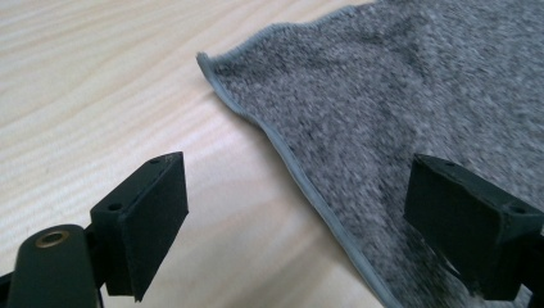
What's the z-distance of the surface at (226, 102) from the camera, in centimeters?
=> It's about 15.5 centimetres away.
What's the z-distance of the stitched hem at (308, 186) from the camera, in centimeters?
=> It's about 13.4 centimetres away.
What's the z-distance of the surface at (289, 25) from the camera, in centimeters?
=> It's about 18.5 centimetres away.
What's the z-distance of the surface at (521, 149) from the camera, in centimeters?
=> It's about 15.9 centimetres away.
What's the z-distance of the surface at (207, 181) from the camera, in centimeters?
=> It's about 13.6 centimetres away.
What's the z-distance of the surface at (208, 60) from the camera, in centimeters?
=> It's about 16.1 centimetres away.
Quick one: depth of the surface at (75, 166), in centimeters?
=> I'd estimate 13.3 centimetres.
